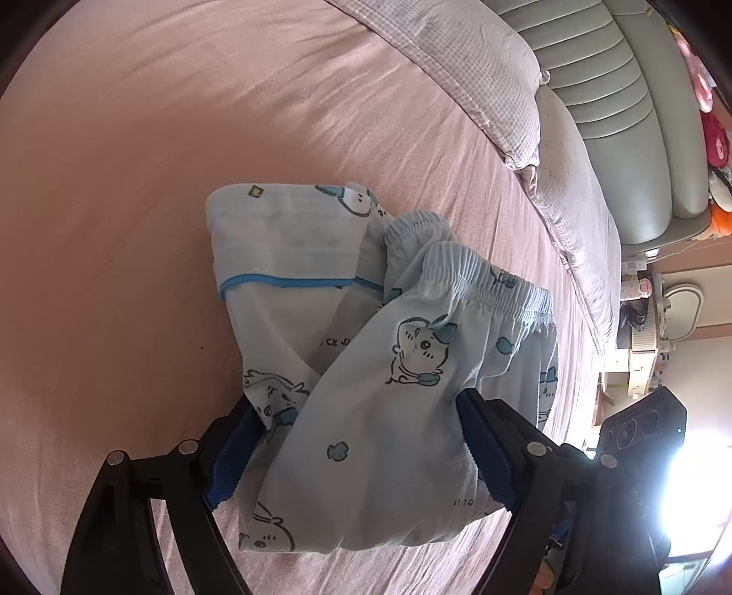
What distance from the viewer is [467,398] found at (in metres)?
0.094

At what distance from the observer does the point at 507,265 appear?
0.221 m

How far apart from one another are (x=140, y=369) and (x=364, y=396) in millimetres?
82

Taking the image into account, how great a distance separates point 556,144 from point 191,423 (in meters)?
0.527

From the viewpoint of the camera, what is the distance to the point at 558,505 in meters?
0.043

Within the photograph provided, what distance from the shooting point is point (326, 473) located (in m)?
0.077

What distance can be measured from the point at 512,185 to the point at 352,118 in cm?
21.2

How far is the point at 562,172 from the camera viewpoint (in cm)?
30.4

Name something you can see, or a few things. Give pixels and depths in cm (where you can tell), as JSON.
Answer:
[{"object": "padded headboard", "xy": [609, 92]}, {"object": "bed", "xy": [192, 137], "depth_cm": 9.1}]

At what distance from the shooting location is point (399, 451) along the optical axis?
8.6cm

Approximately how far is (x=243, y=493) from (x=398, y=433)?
64 mm

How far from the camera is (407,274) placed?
0.114 metres

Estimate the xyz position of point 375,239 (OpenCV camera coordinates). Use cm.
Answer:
(0.6, -3.1, 12.4)

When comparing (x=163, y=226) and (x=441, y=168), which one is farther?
(x=441, y=168)

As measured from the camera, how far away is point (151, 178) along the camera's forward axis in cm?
8.2

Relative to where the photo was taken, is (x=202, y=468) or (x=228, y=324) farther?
(x=228, y=324)

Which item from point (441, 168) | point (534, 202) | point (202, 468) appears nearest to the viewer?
point (202, 468)

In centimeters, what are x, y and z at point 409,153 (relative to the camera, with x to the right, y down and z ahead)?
(3.2, -10.5, 16.7)
